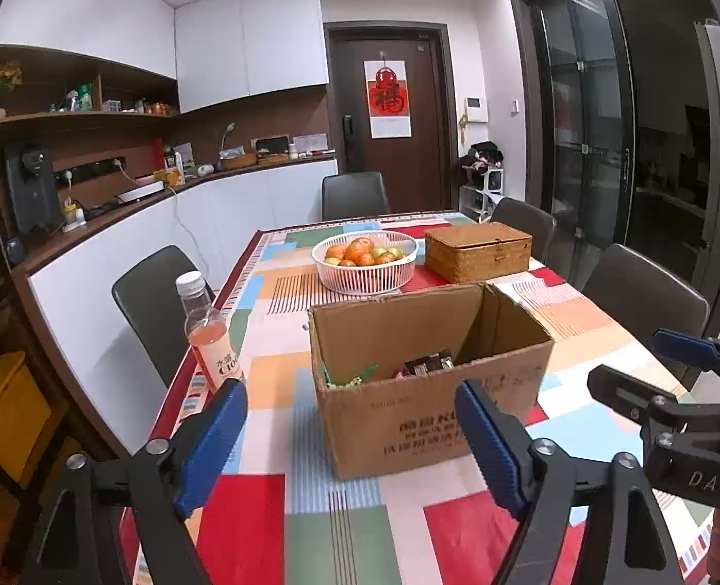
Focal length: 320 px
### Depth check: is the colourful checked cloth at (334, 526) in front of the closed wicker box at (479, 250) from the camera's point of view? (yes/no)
Yes

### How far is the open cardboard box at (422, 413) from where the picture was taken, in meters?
0.269 m

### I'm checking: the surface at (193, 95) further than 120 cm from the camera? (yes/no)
Yes

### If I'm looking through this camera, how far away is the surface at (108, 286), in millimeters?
852 mm

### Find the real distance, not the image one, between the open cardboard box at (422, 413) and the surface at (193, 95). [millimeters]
2252 mm

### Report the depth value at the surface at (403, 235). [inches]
32.5 in

